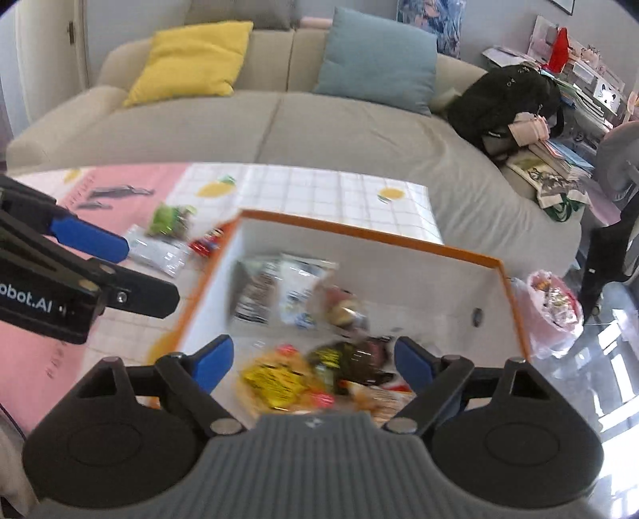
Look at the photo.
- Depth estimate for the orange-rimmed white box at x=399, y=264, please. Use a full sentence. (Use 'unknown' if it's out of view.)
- The orange-rimmed white box at x=399, y=264 has a depth from the camera of 31.1cm.
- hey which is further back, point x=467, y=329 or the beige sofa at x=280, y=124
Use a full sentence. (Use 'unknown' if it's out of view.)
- Checking point x=467, y=329 against the beige sofa at x=280, y=124, the farther from the camera turns out to be the beige sofa at x=280, y=124.
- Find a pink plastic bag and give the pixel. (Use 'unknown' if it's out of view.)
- x=553, y=308
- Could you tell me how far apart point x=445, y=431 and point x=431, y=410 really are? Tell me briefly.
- Measured in 3D, the distance from point x=445, y=431 to point x=431, y=410 is 0.9cm.
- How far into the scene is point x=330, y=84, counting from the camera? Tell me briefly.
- In this image, the depth of point x=330, y=84 is roughly 93.7cm.
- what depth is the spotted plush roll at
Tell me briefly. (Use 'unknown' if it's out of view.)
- unknown
